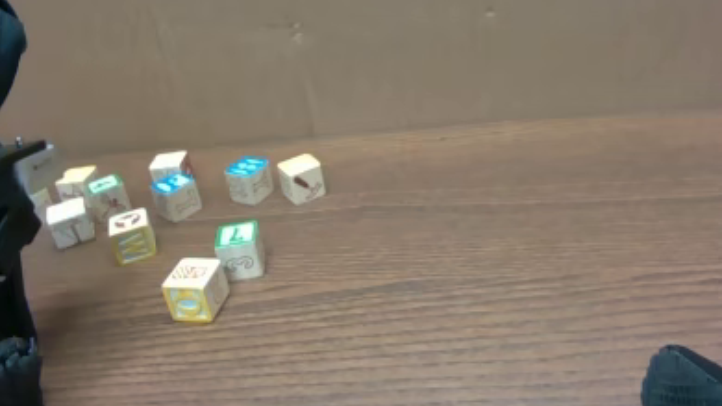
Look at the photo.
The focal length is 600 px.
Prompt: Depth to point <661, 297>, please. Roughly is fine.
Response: 366 millimeters

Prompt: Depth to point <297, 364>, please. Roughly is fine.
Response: 363 millimeters

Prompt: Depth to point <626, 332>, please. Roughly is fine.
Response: 347 millimeters

